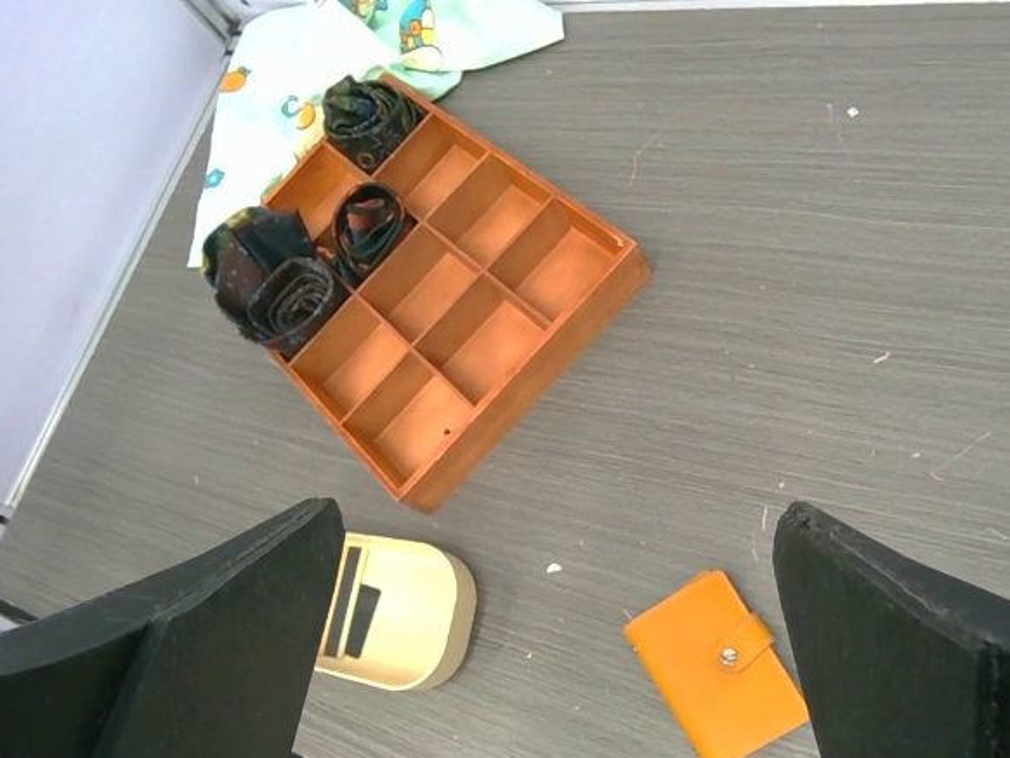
Question: Is the orange wallet's width bigger than 3.7 cm?
Answer: Yes

Question: please estimate depth for the orange wallet
Use cm.
Answer: 47.6 cm

